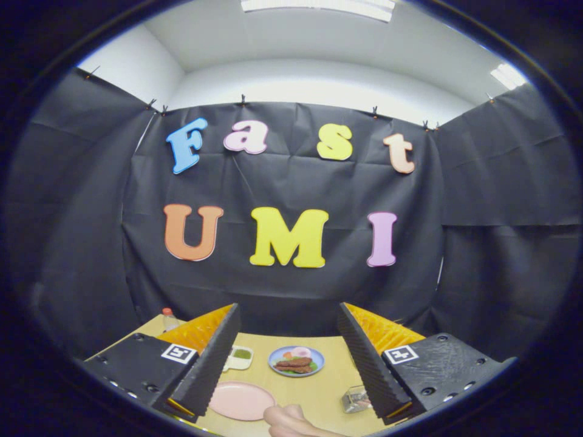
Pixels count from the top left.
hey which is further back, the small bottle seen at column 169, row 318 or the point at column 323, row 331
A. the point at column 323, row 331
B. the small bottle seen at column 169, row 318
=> A. the point at column 323, row 331
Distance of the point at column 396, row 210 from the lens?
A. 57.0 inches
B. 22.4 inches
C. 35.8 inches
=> C. 35.8 inches
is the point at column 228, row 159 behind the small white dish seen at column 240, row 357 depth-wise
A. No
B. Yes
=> B. Yes
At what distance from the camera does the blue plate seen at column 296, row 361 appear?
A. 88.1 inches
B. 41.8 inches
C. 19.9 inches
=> C. 19.9 inches
